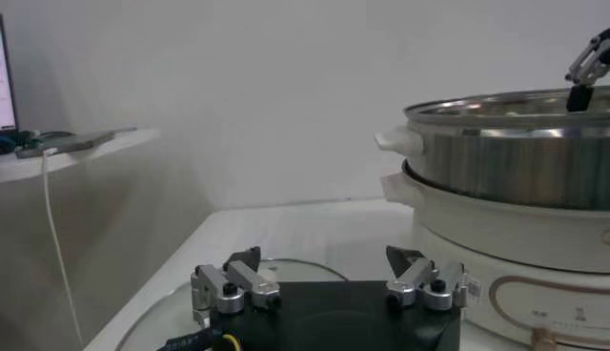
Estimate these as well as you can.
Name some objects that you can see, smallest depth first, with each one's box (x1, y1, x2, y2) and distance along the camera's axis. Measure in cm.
stainless steel steamer pot: [376, 87, 610, 211], 24.1 cm
white electric cooker: [376, 31, 610, 350], 25.3 cm

